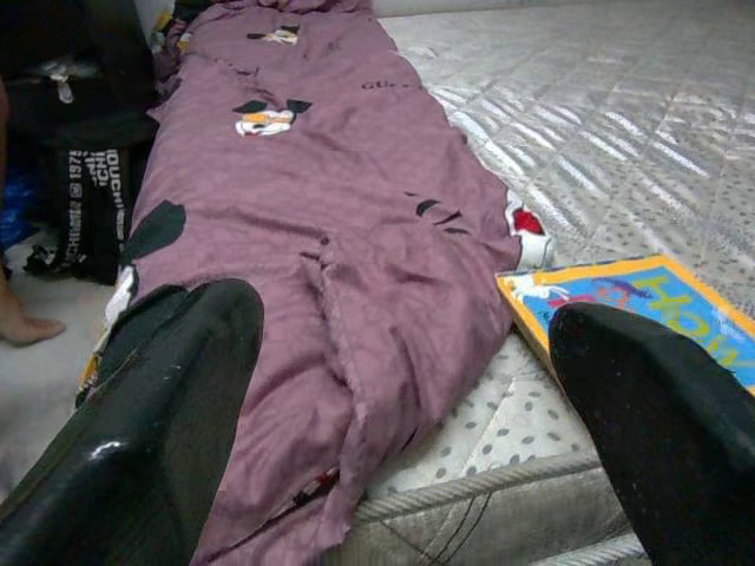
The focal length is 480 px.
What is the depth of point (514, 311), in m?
0.379
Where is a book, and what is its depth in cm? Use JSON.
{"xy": [651, 285], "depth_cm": 41.3}
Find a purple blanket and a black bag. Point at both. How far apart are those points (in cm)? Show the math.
Purple blanket: at (323, 183), depth ≈ 52.9 cm
Black bag: at (92, 158), depth ≈ 95.2 cm
Gap across the image ≈ 52.9 cm
Depth gap = 95.2 - 52.9 = 42.3 cm
Straight-line distance = √(gap across the image² + depth gap²) = √(52.9² + 42.3²) = 67.7 cm
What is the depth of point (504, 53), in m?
1.019
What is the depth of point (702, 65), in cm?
92.9
